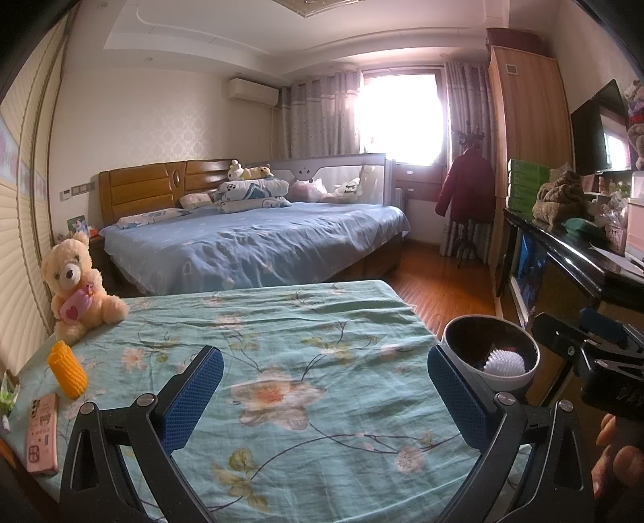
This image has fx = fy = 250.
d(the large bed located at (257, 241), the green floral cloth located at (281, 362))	0.51 metres
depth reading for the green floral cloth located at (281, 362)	0.32 metres
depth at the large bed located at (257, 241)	0.76 metres
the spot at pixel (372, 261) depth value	1.46 metres
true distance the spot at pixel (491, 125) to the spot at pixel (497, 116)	0.43 metres
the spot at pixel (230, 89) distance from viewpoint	2.25 metres
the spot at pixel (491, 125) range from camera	1.73 metres
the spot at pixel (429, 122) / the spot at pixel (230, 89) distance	2.39 metres
